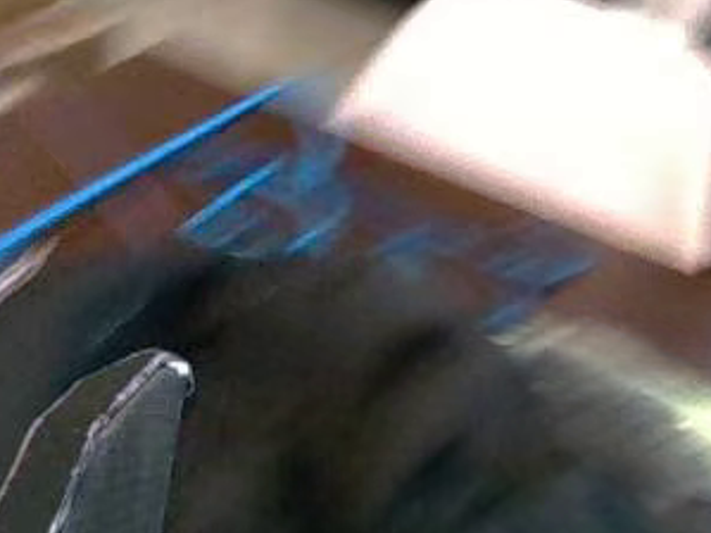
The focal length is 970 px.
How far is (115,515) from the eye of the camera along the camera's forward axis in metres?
0.09

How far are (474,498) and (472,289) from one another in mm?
342

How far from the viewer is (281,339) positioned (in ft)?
0.81

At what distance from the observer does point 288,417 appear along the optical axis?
23.0 centimetres

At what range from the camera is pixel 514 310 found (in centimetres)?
54.4

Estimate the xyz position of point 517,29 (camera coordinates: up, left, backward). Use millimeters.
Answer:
(194, -133, -793)

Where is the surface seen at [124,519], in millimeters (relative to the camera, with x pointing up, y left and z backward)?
(-24, 22, -93)

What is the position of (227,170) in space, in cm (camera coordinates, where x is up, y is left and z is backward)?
(5.9, 7.8, -60.5)

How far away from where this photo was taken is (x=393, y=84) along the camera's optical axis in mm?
779

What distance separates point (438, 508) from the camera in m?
0.21

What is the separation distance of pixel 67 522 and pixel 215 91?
2.118 ft

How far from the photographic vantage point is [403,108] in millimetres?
765

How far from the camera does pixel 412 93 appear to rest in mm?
768

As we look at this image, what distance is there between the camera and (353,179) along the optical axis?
25.26 inches
